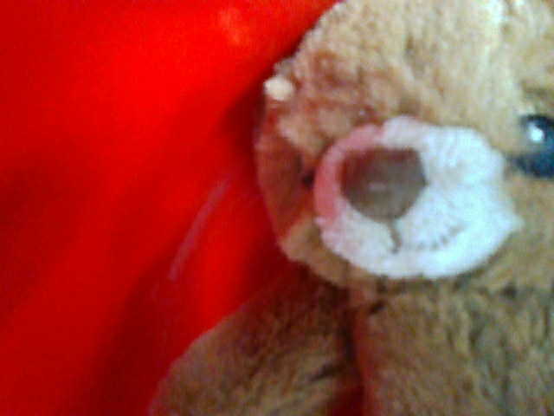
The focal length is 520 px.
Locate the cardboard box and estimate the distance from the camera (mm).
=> Cardboard box not visible.
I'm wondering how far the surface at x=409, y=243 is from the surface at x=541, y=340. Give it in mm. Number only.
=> 21
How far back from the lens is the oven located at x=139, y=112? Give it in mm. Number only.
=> Not in this picture.
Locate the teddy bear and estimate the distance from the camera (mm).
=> x=407, y=199, 63 millimeters
